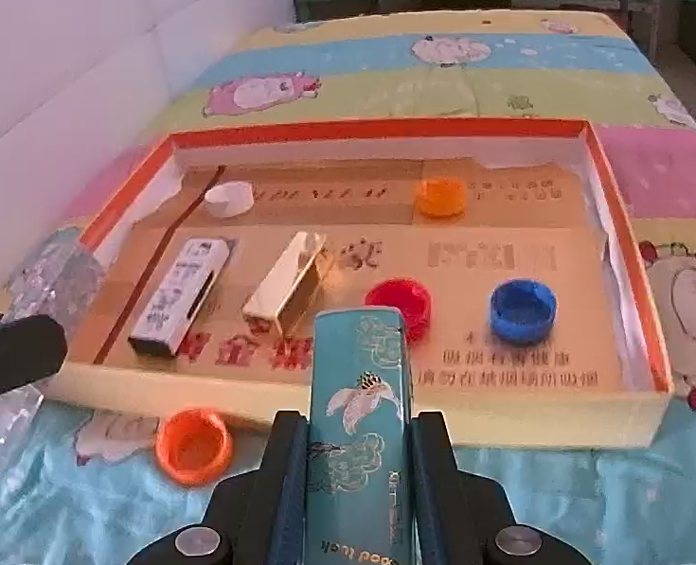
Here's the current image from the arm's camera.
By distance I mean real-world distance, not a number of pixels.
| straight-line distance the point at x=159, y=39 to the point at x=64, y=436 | 46.7 cm |
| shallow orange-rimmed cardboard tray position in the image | x=645, y=311 |
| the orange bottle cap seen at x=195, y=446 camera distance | 22.9 cm |
